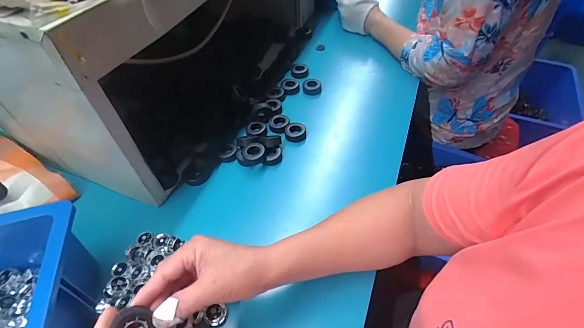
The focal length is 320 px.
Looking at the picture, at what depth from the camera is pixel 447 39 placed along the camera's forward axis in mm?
585

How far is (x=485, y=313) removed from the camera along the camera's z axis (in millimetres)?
231

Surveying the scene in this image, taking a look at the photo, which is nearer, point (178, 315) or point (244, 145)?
point (178, 315)

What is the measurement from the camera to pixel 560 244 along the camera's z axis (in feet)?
0.656

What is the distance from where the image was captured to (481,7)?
0.538 meters

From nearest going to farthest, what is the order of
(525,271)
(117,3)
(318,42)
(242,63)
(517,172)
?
(525,271), (517,172), (117,3), (242,63), (318,42)

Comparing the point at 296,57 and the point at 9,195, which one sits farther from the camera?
the point at 296,57

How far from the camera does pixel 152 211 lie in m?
0.493

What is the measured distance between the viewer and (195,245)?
0.309m

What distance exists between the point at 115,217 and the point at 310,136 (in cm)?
34.3

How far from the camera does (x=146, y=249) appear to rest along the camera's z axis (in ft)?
1.381

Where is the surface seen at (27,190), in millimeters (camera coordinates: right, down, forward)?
(-396, 39, 471)

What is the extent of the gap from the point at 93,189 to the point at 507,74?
0.845 metres

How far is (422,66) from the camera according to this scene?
2.116ft

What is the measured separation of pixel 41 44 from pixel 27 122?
24.6 cm

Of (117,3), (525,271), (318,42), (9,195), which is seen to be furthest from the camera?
(318,42)

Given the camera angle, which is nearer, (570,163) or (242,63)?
(570,163)

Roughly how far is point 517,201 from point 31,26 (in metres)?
0.434

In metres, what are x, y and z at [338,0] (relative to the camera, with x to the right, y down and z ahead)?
(0.124, -0.441, 0.873)

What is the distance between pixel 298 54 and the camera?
759mm

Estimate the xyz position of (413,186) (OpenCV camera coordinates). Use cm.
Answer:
(14.5, 2.8, 38.7)

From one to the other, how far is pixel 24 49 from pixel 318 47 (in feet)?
1.984

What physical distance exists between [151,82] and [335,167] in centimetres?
35.0
